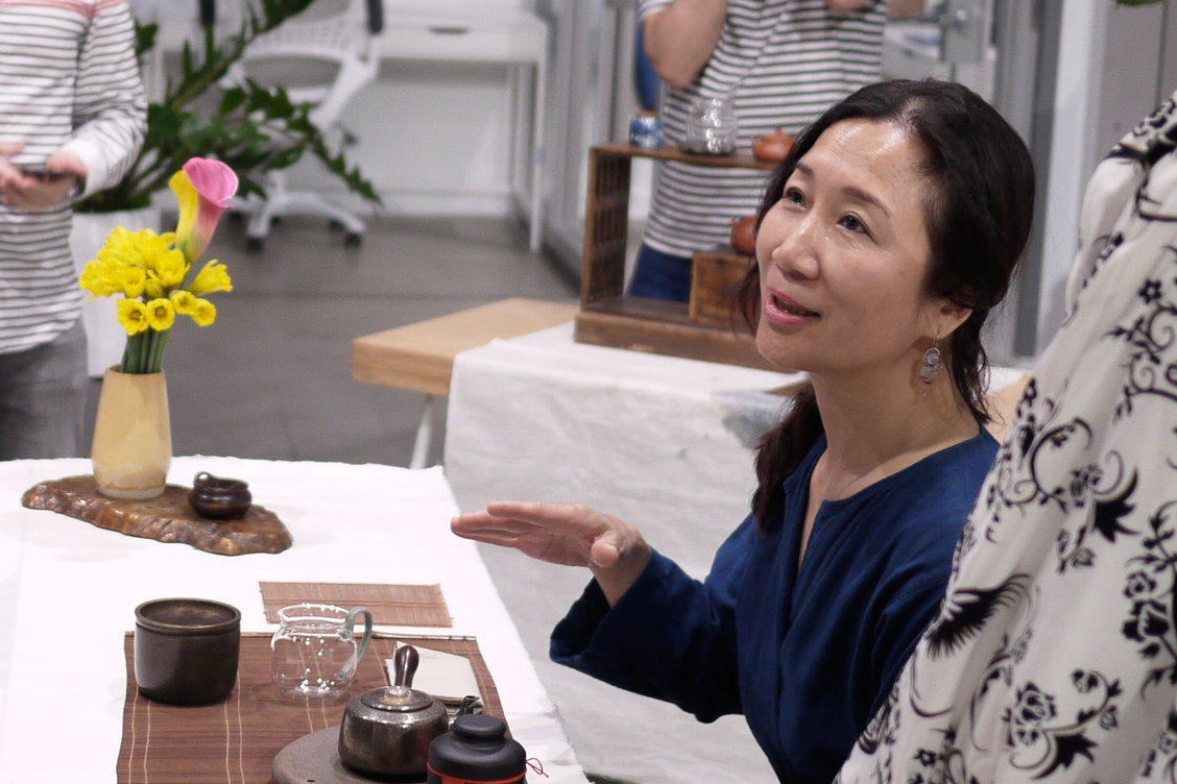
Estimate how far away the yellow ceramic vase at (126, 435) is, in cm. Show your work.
Opposite edges: (133, 373), (129, 500)
Real size ≈ 13.2 cm
Size in pixels = √((133 - 129)² + (500 - 373)²) = 127 px
Focal length ≈ 2140 px
Distance = focal length × real size / size in pixels = 2140 × 13.2 / 127 = 222.4 cm
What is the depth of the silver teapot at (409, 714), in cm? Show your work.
Opposite edges: (465, 676), (382, 778)
Real size ≈ 9.3 cm
Size in pixels = √((465 - 382)² + (778 - 676)²) = 132 px
Distance = focal length × real size / size in pixels = 2140 × 9.3 / 132 = 150.8 cm
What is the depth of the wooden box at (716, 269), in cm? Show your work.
Opposite edges: (675, 147), (675, 356)
Real size ≈ 30.3 cm
Size in pixels = 356 - 147 = 209 px
Distance = focal length × real size / size in pixels = 2140 × 30.3 / 209 = 310.2 cm
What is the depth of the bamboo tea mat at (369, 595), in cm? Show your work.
Opposite edges: (264, 601), (446, 606)
Real size ≈ 16.8 cm
Size in pixels = √((446 - 264)² + (606 - 601)²) = 182 px
Distance = focal length × real size / size in pixels = 2140 × 16.8 / 182 = 197.5 cm
